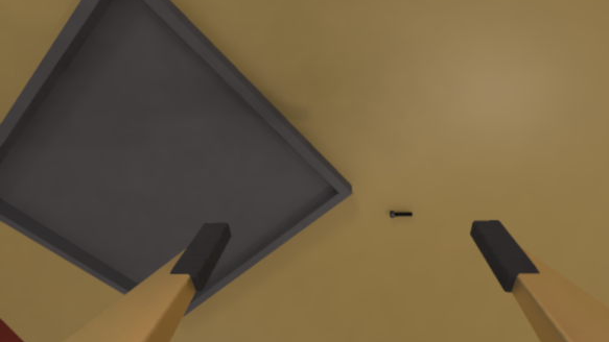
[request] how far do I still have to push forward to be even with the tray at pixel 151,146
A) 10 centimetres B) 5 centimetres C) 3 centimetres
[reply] A
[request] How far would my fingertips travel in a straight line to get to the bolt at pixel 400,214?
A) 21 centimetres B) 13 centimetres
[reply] B
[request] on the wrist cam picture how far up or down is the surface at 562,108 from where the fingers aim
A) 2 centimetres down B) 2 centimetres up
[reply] B
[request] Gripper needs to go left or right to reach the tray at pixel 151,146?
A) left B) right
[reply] A
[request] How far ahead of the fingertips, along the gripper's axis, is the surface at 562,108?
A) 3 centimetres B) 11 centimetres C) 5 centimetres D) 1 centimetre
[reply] B
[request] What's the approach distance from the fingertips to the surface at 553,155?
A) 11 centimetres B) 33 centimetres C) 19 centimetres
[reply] A
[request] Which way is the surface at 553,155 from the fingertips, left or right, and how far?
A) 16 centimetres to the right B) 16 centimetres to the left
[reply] A
